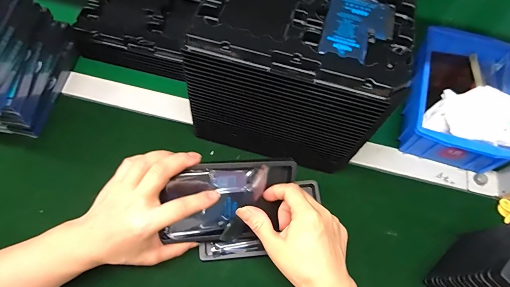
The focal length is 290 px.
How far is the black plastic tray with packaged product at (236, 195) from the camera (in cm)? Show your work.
Edge pixels: (163, 188), (293, 180)
True span ≈ 14.8 cm
Span in pixels = √((293 − 163)² + (188 − 180)²) = 130 px
Distance = focal length × true span ÷ span in pixels = 290 × 14.8 ÷ 130 = 33.0 cm
